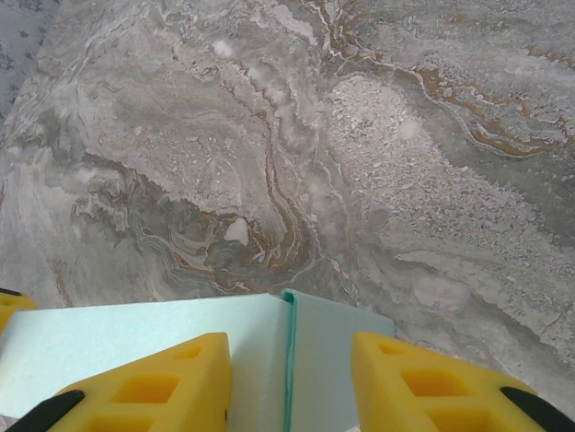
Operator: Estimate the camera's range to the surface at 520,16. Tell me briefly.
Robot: Roughly 0.193 m from the viewpoint.
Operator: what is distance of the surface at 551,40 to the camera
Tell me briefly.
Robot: Around 0.181 m.
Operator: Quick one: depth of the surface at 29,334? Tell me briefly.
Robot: Roughly 0.154 m.
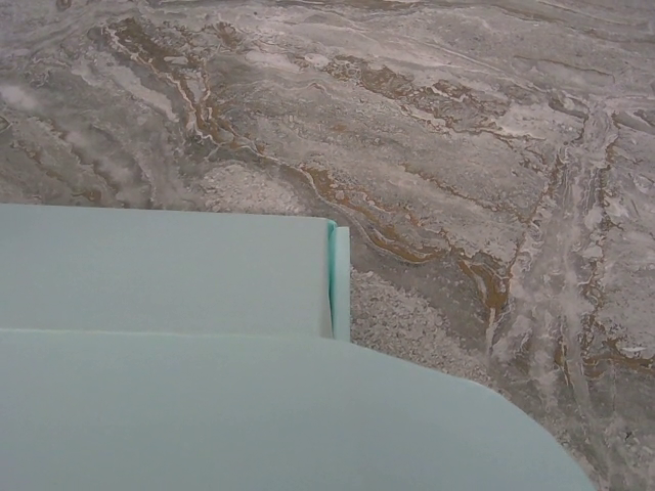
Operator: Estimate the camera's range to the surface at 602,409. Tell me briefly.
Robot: Roughly 0.165 m from the viewpoint.
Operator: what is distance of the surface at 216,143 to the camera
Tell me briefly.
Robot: Around 0.229 m.
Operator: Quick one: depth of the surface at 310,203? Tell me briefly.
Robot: Roughly 0.211 m.
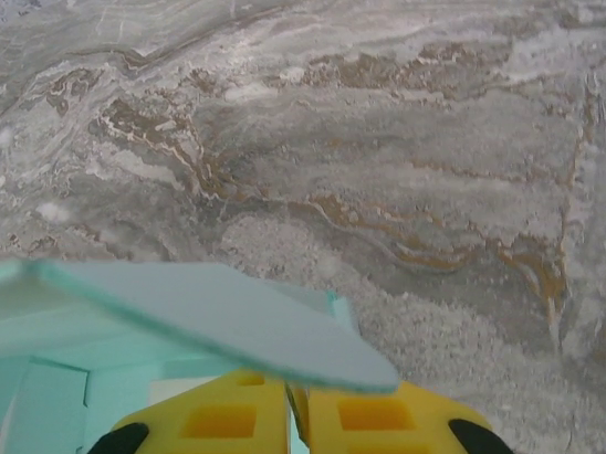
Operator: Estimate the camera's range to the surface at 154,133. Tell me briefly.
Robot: Roughly 0.294 m from the viewpoint.
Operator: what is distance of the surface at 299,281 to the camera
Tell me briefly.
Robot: Around 0.218 m.
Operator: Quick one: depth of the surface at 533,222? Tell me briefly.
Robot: Roughly 0.197 m.
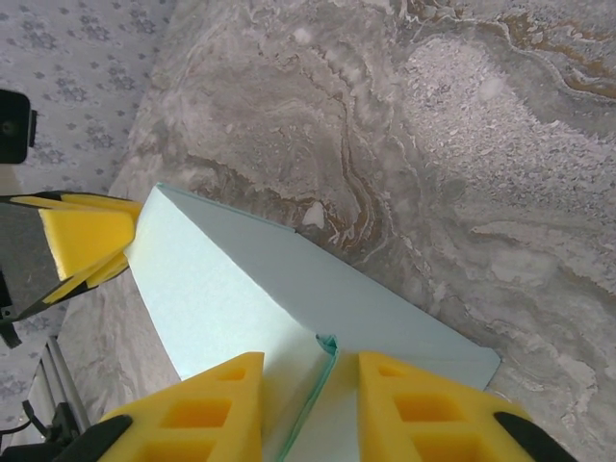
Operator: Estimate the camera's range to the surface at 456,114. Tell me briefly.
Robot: Roughly 0.200 m from the viewpoint.
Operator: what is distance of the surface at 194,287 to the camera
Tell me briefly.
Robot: Around 0.134 m.
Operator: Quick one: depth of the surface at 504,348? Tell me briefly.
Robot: Roughly 0.153 m.
